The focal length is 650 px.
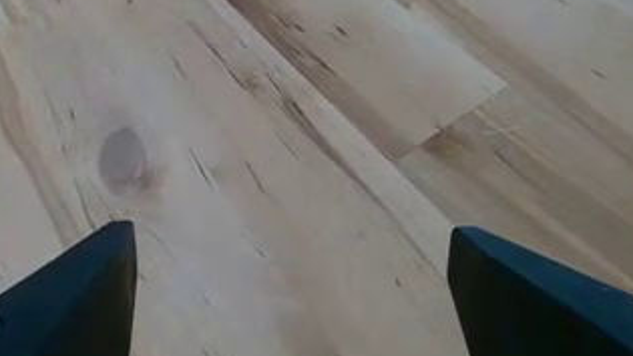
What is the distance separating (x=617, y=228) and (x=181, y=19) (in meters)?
0.169

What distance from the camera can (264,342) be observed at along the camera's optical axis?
0.552 ft

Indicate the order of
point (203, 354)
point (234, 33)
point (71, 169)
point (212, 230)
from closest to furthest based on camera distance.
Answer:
point (203, 354), point (212, 230), point (71, 169), point (234, 33)

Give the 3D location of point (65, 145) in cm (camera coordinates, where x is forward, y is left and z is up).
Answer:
(22.2, 8.9, 1.1)

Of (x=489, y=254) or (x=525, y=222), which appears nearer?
(x=489, y=254)

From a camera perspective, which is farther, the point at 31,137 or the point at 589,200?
the point at 31,137

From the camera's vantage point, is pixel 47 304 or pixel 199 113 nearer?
pixel 47 304

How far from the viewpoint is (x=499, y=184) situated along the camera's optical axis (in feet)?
0.599

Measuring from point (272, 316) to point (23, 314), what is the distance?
0.106 metres

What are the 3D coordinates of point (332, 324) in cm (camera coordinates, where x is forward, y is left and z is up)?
(16.8, -0.3, -3.7)

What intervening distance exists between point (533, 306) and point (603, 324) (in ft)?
0.039

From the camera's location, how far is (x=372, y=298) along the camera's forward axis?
0.170 meters

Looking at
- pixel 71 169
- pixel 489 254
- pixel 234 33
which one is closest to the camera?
pixel 489 254

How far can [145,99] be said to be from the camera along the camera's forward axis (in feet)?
0.748

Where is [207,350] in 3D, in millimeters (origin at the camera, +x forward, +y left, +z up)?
(170, 29, -45)

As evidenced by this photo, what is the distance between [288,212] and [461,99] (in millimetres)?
63

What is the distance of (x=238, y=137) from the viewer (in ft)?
0.688

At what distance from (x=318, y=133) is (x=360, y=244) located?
4.1 centimetres

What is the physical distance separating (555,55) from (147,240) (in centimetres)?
13.6

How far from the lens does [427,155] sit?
0.630 feet

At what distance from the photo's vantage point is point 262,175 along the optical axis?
0.652ft

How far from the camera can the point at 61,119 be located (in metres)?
0.231

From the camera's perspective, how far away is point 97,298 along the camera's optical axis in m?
0.081
